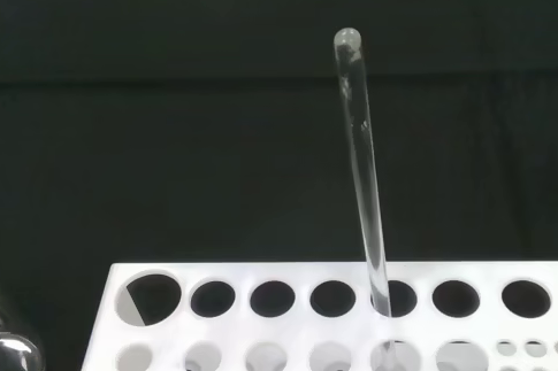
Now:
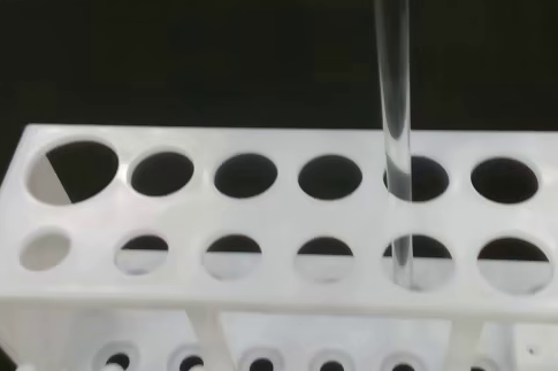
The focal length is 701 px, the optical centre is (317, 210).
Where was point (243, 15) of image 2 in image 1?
[256, 137]
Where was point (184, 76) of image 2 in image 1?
[212, 192]
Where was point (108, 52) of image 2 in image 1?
[150, 173]
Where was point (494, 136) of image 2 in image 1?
[448, 263]
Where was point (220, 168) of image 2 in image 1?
[253, 293]
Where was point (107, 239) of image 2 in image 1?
[178, 351]
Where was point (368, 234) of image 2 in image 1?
[361, 341]
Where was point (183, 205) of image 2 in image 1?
[229, 322]
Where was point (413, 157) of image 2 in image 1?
[390, 282]
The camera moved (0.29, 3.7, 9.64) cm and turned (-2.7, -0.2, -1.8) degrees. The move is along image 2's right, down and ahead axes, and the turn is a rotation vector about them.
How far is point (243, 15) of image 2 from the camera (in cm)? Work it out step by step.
Same point in image 1: (256, 137)
Lens distortion: small
Corrected for the turn = (256, 137) rotated by (2.7, 0.2, 1.8) degrees = (261, 102)
Parallax in y = 102 - 15 = 87 px
Pixels from centre = 102 - 210 = -108 px
Depth = (focal length * move down - pixels from centre * move ahead) / parallax = (701 * 3.7 - (-108) * 9.64) / 87 = (2593.7 - (-1041.12)) / 87 = 3634.82 / 87 = 41.8 cm
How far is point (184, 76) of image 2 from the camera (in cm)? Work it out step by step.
Same point in image 1: (212, 192)
Lens distortion: small
Corrected for the turn = (212, 192) rotated by (2.7, 0.2, 1.8) degrees = (215, 156)
Parallax in y = 156 - 76 = 80 px
Pixels from centre = 156 - 210 = -54 px
Depth = (focal length * move down - pixels from centre * move ahead) / parallax = (701 * 3.7 - (-54) * 9.64) / 80 = (2593.7 - (-520.56)) / 80 = 3114.26 / 80 = 38.9 cm
